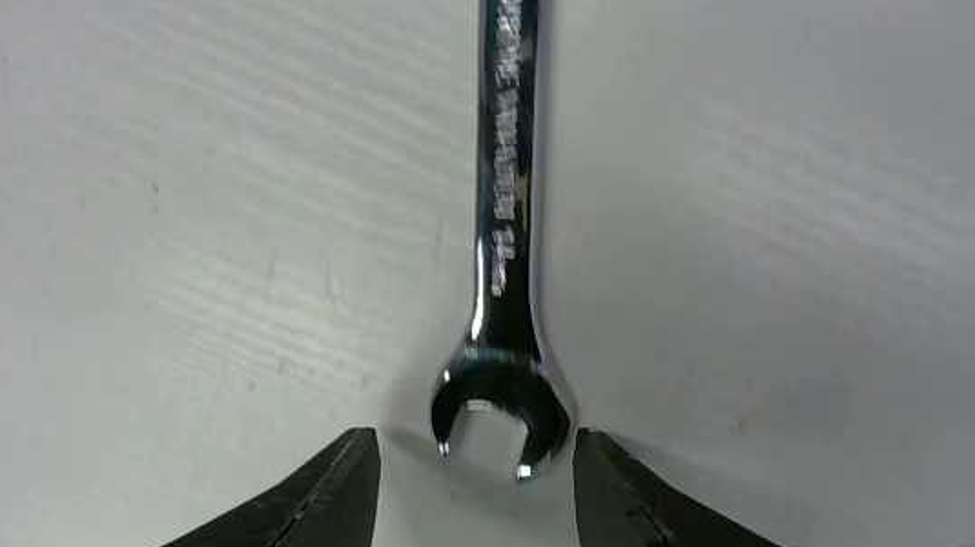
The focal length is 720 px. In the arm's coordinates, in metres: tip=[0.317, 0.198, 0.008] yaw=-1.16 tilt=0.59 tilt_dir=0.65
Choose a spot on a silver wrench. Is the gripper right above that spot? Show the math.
Silver wrench: at (509, 185)
Spot straight below the gripper: (477, 437)
Gap right in the image: about 0.008 m
Gap up in the image: about 0.052 m
Image right, in the arm's axes = (cos(yaw), sin(yaw)) = (cos(-1.16), sin(-1.16)) = (0.399, -0.917)
Image up, in the arm's axes = (-sin(yaw), cos(yaw)) = (0.917, 0.399)
Move = gap right * image right + gap up * image up = 0.008 * (0.399, -0.917) + 0.052 * (0.917, 0.399) = (0.051, 0.013) m
Target = tip + move = (0.317, 0.198) + (0.051, 0.013) = (0.368, 0.211) m
Length of the move = sqrt(0.051^2 + 0.013^2) = 0.053 m
Lined up (within 0.02 m)? 0.053 >= 0.02, so no
